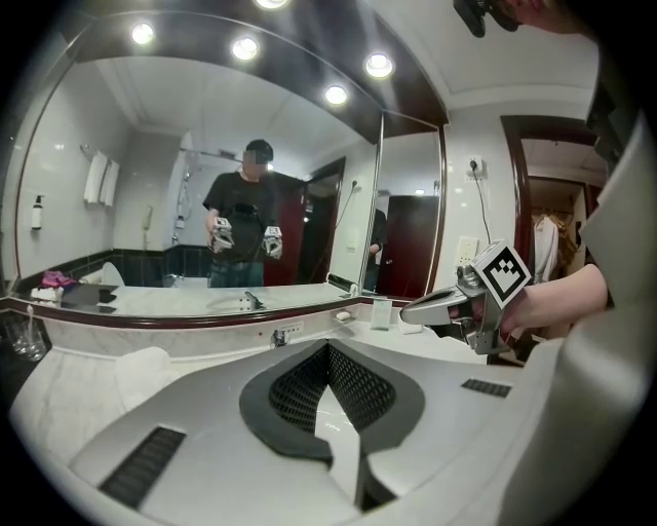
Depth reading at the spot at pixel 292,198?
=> 176 cm
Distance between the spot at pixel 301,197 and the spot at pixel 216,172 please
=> 120 cm
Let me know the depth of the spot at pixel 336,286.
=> 127 cm
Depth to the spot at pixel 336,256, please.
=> 129 cm
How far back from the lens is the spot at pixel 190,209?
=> 153 cm
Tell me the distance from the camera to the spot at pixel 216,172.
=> 159 cm
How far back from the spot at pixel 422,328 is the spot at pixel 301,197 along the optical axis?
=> 116 cm
